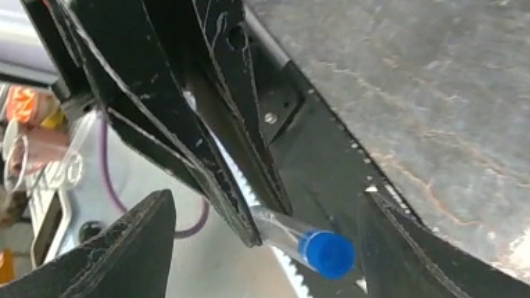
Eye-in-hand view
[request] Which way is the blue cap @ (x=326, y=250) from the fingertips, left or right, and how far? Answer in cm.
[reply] right: 1.8
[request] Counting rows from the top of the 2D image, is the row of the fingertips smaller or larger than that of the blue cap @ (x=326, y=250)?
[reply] smaller
